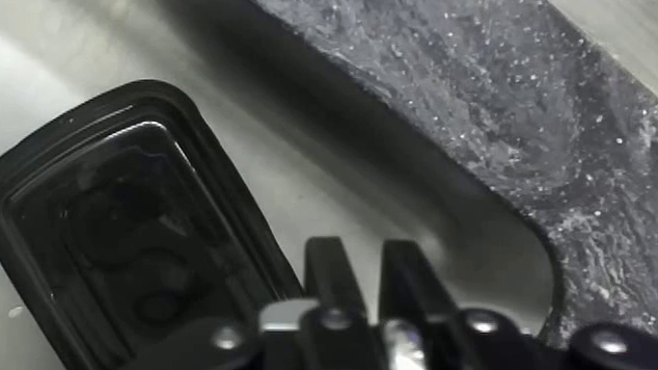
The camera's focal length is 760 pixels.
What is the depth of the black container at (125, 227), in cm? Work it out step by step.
Physical size ≈ 15.4 cm
Opposite edges: (22, 297), (237, 172)
Apparent size = sqrt((237 - 22)^2 + (297 - 172)^2) = 249 px
Distance from the camera = focal length * physical size / apparent size = 760 * 15.4 / 249 = 47.0 cm
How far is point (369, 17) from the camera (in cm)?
34.8
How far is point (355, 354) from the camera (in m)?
0.114
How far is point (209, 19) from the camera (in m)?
0.469
